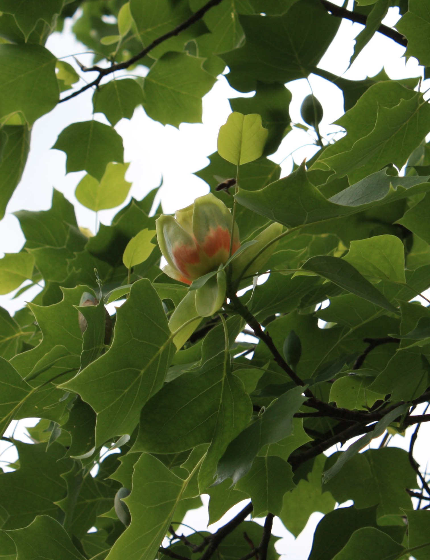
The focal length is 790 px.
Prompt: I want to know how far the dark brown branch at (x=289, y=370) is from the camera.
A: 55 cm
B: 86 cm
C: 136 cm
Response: A

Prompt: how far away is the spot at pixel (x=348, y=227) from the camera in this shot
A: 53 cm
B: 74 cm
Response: B

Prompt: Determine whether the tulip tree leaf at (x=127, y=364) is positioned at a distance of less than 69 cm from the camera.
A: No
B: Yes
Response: B

